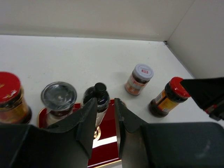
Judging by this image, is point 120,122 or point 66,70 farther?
point 66,70

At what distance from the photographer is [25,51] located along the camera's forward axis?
1.531 feet

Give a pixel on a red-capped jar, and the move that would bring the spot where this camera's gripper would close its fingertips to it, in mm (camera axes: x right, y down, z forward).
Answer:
(8, 98), offset (-160, 4, 72)

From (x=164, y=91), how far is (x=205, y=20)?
18.99 inches

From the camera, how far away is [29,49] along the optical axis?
477mm

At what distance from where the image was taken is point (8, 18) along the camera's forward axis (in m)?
0.480

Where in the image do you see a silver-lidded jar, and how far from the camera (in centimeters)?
(58, 97), 24.3 centimeters

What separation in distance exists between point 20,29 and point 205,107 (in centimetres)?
64.1

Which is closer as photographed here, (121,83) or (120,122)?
(120,122)

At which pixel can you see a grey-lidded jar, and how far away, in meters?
(140, 79), 0.409 meters

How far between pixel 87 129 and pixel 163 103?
34.3 centimetres

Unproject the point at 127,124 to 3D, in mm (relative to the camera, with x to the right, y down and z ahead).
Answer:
(10, 22, 76)

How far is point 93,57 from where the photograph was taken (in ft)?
1.766

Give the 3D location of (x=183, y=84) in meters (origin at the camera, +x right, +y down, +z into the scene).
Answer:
(0.159, -0.002, 0.290)

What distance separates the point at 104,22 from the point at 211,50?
1.624 feet

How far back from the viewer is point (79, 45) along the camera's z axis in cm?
56.2

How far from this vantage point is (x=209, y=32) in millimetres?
607

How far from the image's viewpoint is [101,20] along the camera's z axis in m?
0.591

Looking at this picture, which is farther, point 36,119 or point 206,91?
point 36,119

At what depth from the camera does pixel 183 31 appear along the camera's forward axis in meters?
0.724

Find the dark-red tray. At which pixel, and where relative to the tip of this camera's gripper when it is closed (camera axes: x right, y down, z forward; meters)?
(105, 140), offset (-0.005, 0.124, 0.202)

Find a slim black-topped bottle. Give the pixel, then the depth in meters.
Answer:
(100, 94), 0.270 meters
